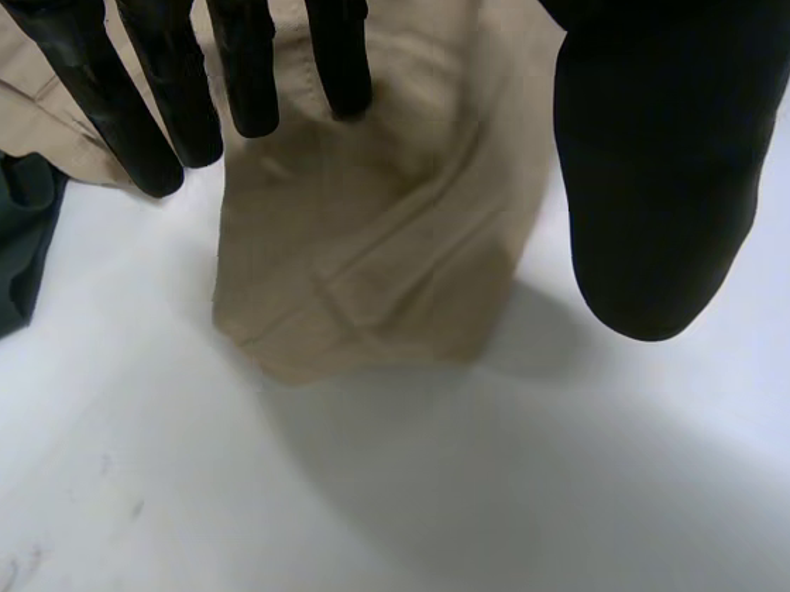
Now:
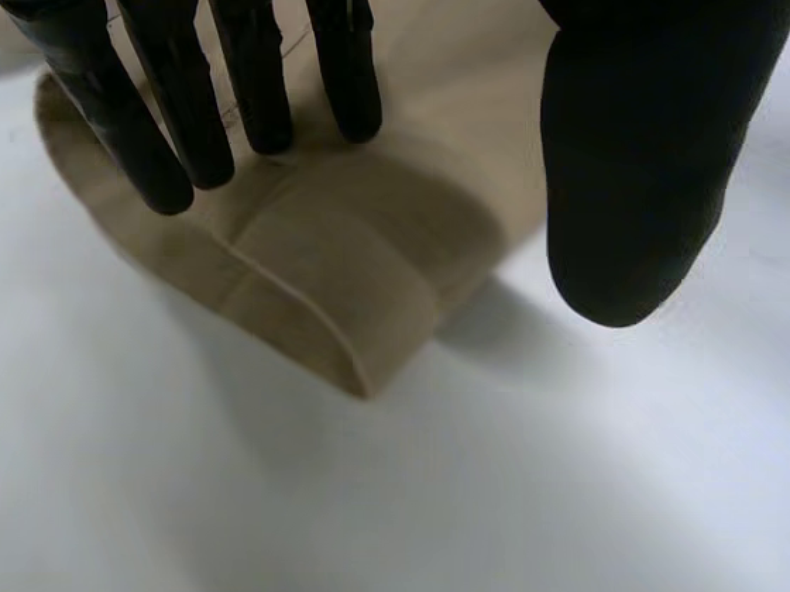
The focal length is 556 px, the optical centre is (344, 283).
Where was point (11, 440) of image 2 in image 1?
[336, 535]
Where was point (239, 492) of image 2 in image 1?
[685, 584]
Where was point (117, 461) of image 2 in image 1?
[489, 552]
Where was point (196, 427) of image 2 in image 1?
[585, 498]
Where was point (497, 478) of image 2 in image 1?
out of view
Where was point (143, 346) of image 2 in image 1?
[473, 401]
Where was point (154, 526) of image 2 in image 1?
out of view
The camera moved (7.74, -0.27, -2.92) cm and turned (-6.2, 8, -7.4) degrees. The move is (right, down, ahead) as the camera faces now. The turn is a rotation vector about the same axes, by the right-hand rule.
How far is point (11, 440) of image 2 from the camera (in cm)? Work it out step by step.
In image 1: (336, 535)
Lens distortion: small
Without the rotation = (336, 535) rotated by (6.2, -8, 7.4) degrees = (232, 461)
Disparity in x = 232 - 11 = 221 px
Pixels from centre = 232 - 344 = -112 px
Depth = (focal length * move right - pixels from centre * move ahead) / disparity = (556 * 7.74 - (-112) * (-2.92)) / 221 = (4303.44 - 327.04) / 221 = 3976.4 / 221 = 18.0 cm
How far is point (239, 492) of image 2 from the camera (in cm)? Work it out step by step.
In image 1: (685, 584)
Lens distortion: small
Without the rotation = (685, 584) rotated by (6.2, -8, 7.4) degrees = (540, 525)
Disparity in x = 540 - 239 = 301 px
Pixels from centre = 540 - 344 = 196 px
Depth = (focal length * move right - pixels from centre * move ahead) / disparity = (556 * 7.74 - 196 * (-2.92)) / 301 = (4303.44 - (-572.32)) / 301 = 4875.76 / 301 = 16.2 cm
